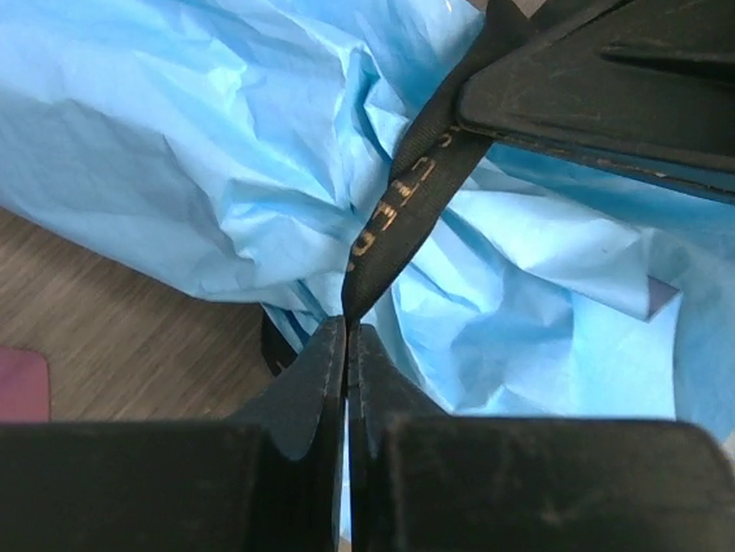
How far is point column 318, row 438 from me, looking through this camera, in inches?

Depth: 2.9 inches.

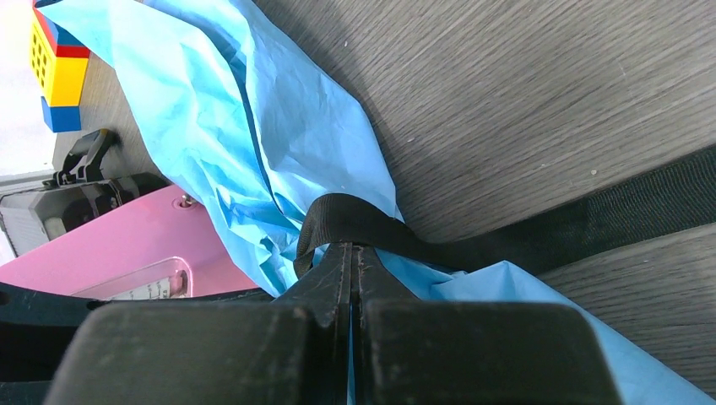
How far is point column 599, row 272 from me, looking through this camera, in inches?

Depth: 5.9 inches.

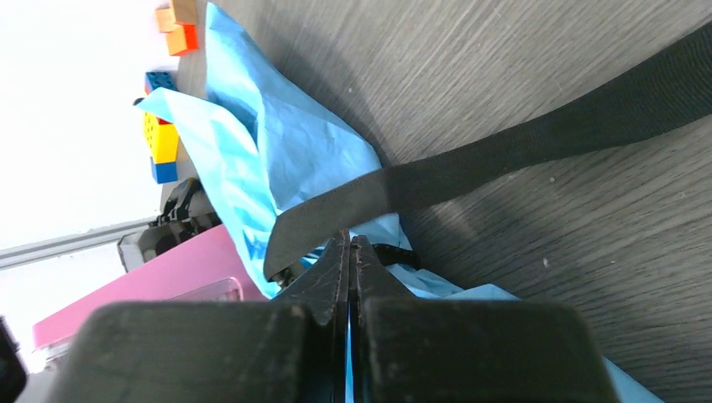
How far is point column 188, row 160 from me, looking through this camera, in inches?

Depth: 21.8 inches.

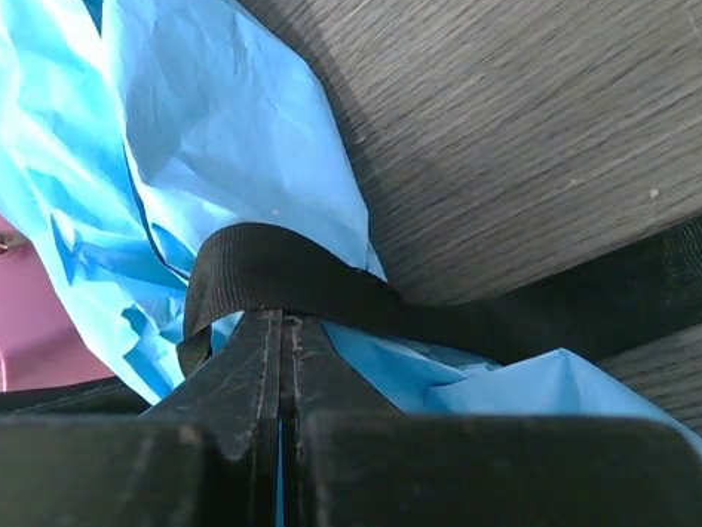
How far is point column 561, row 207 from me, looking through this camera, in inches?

Depth: 6.7 inches.

